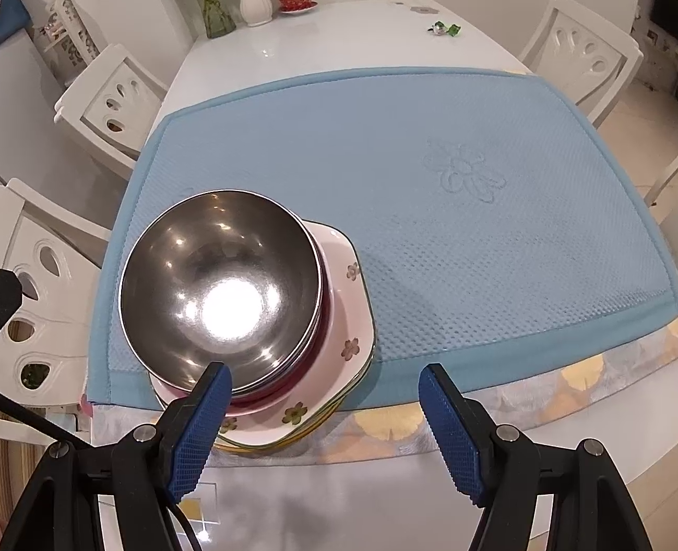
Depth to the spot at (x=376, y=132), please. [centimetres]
37.4 cm
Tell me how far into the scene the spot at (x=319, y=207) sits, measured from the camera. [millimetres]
325 mm
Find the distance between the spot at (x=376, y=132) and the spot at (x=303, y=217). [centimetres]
15.6 cm
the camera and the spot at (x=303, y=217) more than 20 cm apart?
yes
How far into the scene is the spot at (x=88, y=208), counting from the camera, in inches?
34.7 in
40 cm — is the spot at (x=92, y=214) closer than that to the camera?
no
